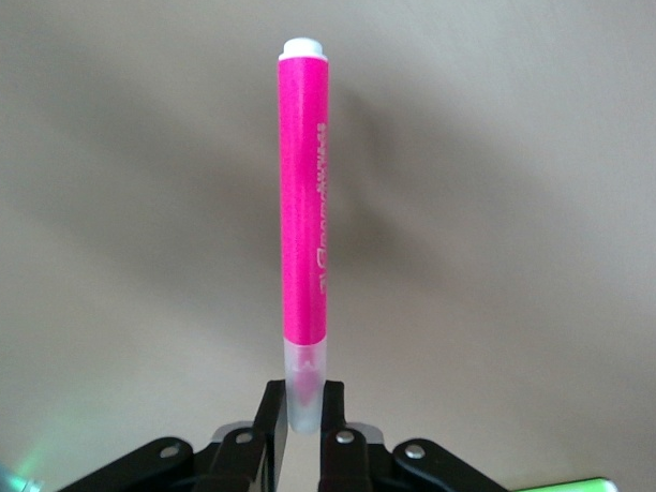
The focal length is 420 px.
- What distance is the point at (148, 270) from the camera at?
- I'd say 0.316 m.
- how far away is the point at (235, 440) from the point at (135, 51)
- Best guess: 0.230 m.
- Is the point at (135, 51) more than 0.47 m from where the picture was taken? (yes/no)
- no
- For this image, determine the depth of the point at (51, 425).
- Its depth is about 0.426 m.
- Measured from the camera, is the point at (235, 440) farther than the point at (526, 220)? (yes/no)
- no
